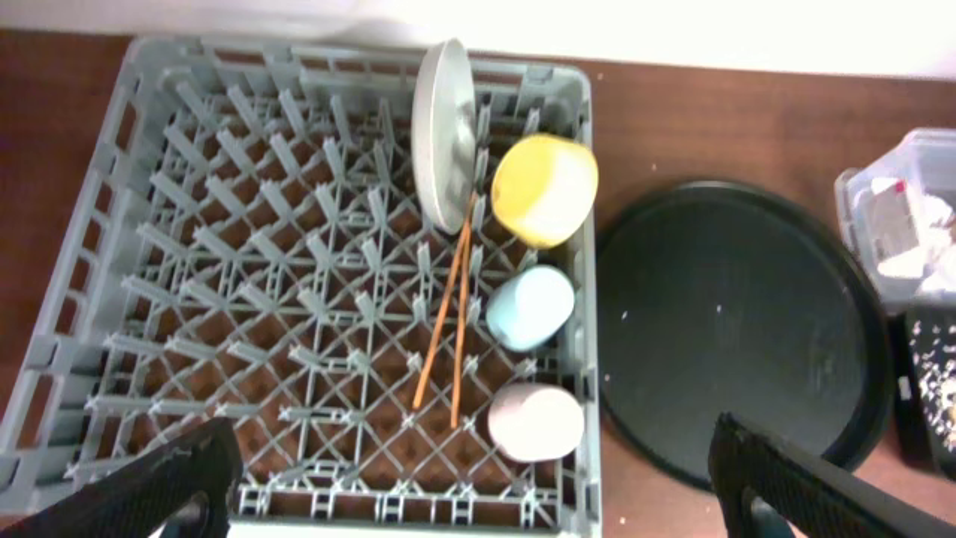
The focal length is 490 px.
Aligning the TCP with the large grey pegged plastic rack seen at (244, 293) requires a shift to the left.
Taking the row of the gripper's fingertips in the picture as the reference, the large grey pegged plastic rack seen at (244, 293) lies above it.
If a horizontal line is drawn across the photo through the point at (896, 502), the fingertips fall above it.
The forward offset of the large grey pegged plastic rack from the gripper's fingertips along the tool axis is 341 millimeters.
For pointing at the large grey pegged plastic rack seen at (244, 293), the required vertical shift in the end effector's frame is down.
